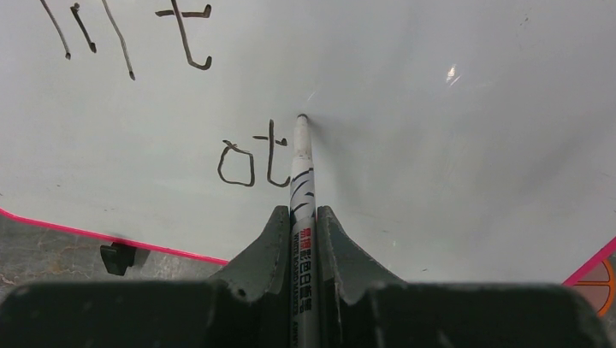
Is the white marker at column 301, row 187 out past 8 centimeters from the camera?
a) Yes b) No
a
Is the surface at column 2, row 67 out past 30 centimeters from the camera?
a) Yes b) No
b
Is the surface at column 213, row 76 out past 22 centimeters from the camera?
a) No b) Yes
a
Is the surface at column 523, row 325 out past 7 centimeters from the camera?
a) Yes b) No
b
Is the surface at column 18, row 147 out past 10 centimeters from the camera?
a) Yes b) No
a
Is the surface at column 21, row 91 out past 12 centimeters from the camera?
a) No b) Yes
b
